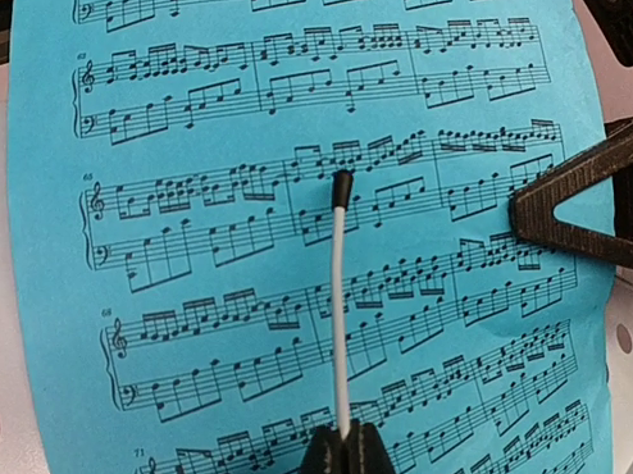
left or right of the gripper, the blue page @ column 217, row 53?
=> left
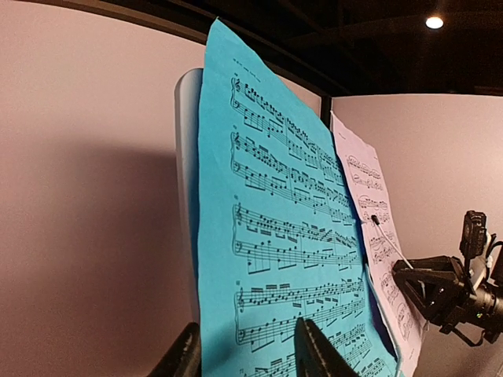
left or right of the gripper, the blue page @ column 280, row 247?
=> right
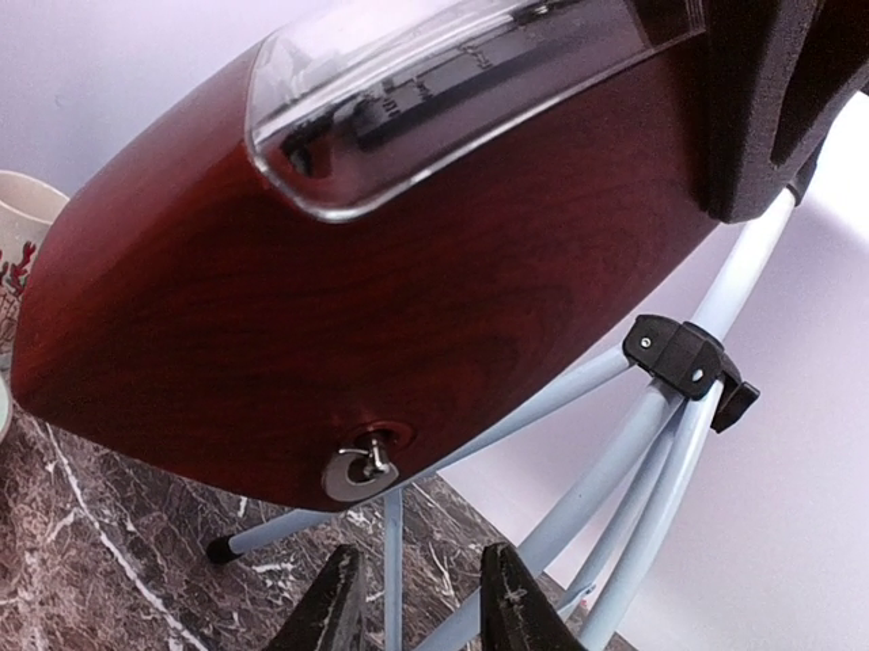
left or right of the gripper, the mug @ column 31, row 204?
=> left
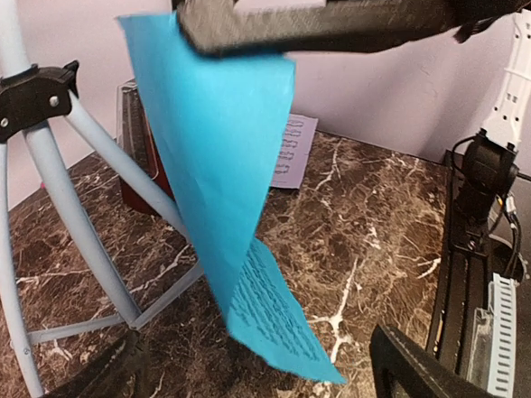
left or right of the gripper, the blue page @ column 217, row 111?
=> left
